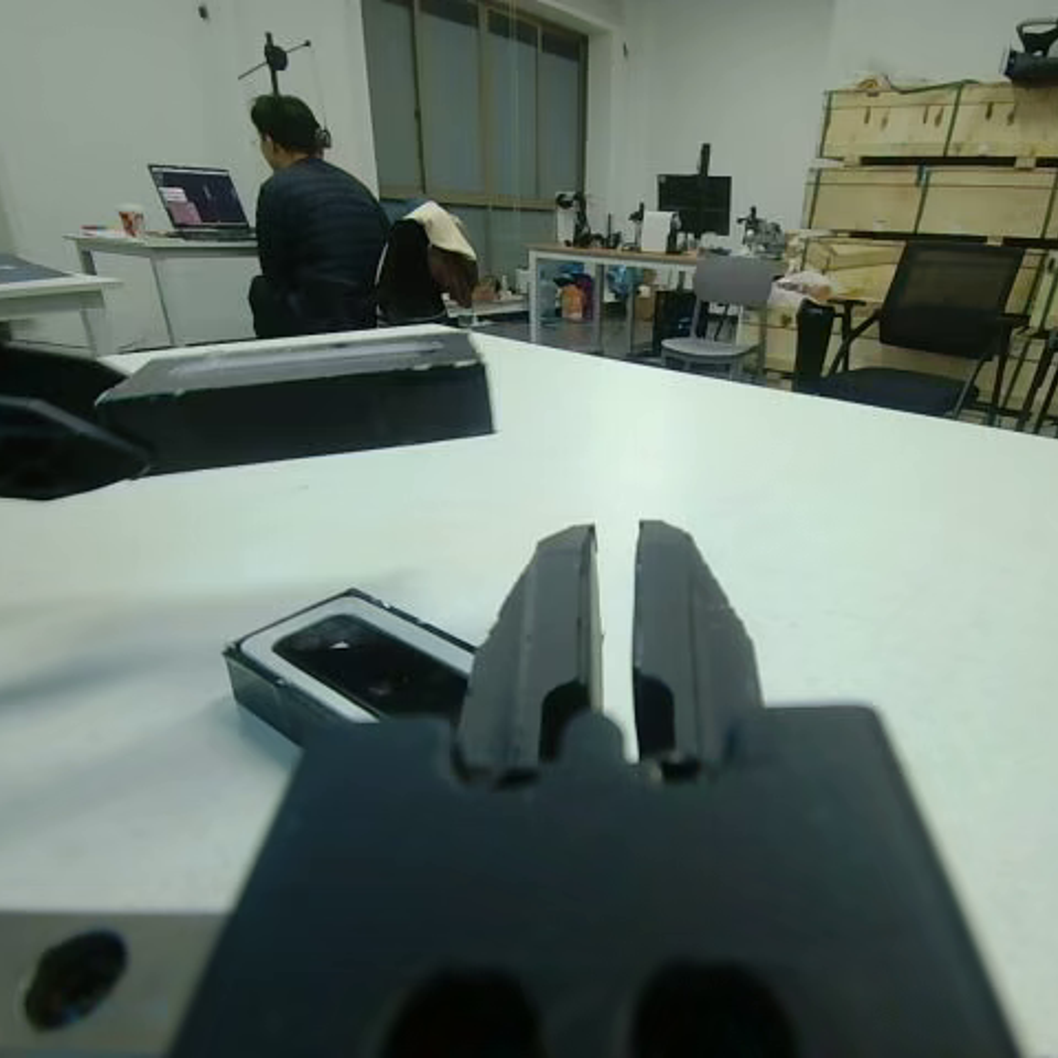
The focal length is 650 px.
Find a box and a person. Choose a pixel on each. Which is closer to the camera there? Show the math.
Box: pixel (274, 675), depth: about 19.6 cm
Person: pixel (316, 223), depth: about 211.9 cm
Depths: 19.6 < 211.9
Answer: box
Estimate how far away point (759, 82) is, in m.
4.074
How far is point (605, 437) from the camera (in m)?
0.498
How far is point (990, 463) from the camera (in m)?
0.485
